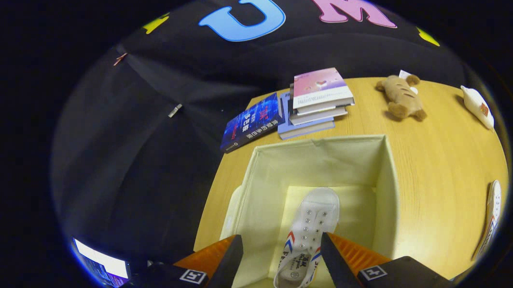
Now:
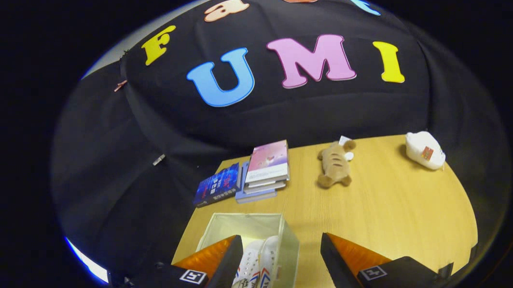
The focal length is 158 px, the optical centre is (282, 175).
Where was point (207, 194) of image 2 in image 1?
[238, 133]
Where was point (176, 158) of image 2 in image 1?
[195, 105]
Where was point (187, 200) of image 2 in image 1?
[212, 148]
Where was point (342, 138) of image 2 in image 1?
[402, 72]
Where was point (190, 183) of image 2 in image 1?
[214, 129]
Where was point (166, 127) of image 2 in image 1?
[179, 75]
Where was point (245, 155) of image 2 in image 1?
[281, 89]
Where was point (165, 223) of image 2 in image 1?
[189, 181]
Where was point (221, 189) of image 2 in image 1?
[257, 123]
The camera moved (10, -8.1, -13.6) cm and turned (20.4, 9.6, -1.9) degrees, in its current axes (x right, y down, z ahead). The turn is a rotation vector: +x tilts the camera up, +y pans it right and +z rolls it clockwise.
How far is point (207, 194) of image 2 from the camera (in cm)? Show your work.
In image 1: (238, 133)
Lens distortion: too large to triangulate
Estimated depth ≈ 63.8 cm
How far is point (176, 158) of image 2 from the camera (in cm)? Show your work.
In image 1: (195, 105)
Lens distortion: too large to triangulate
Estimated depth ≈ 92.4 cm
